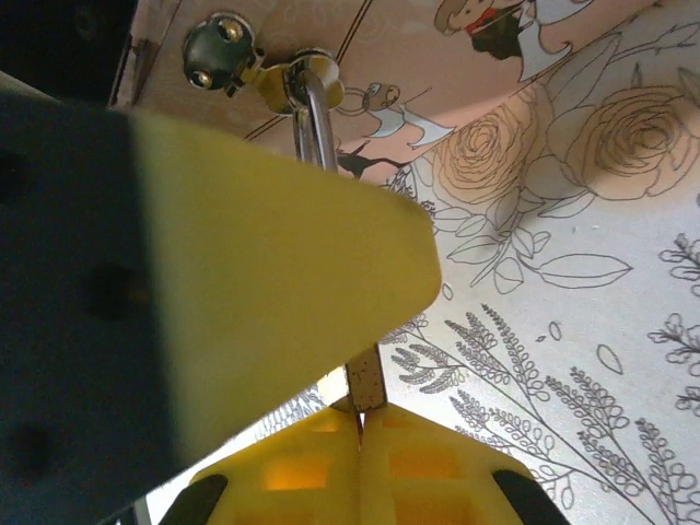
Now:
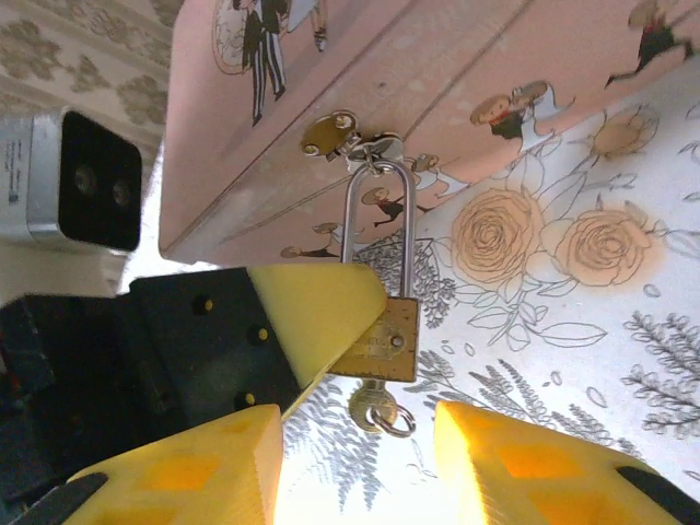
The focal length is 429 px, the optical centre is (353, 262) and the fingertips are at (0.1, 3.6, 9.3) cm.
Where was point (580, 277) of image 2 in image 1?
[599, 188]
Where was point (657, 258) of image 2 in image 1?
out of view
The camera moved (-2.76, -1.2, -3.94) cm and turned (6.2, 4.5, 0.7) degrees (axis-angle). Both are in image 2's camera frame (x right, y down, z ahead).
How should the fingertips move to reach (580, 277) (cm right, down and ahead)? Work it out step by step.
Match in image 1: (599, 188)
Lens distortion: small
With the camera's turn undone = (599, 188) rotated by (-6.2, -4.5, -0.7) degrees = (553, 234)
Disparity in y = 234 − 277 = -43 px
Pixels from centre = 234 − 262 = -28 px
Depth = (focal length × move down − pixels from centre × move ahead) / disparity = (429 × (-1.2) − (-28) × (-3.94)) / (-43) = (-514.8 − 110.32) / (-43) = -625.12 / (-43) = 14.5 cm
Right of the camera = (x − centre x) × depth / focal length = (580 − 353) × 14.5 / 429 = 7.7 cm
Down from the camera = (y − centre y) × depth / focal length = (277 − 262) × 14.5 / 429 = 0.5 cm
Offset = (right, down, depth) − fingertips = (7.7, 0.5, 14.5) − (0.1, 3.6, 9.3) = (7.6, -3.1, 5.2) cm
Would closing now pinch that exact spot? no
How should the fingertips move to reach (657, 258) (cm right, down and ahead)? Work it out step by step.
Match in image 1: out of view, so can't triangulate
Depth by eye ≈ 12.9 cm
Right of the camera ≈ 9.3 cm
Down from the camera ≈ -0.1 cm
Offset = (right, down, depth) − fingertips = (9.3, -0.1, 12.9) − (0.1, 3.6, 9.3) = (9.2, -3.7, 3.6) cm
Would closing now pinch that exact spot? no
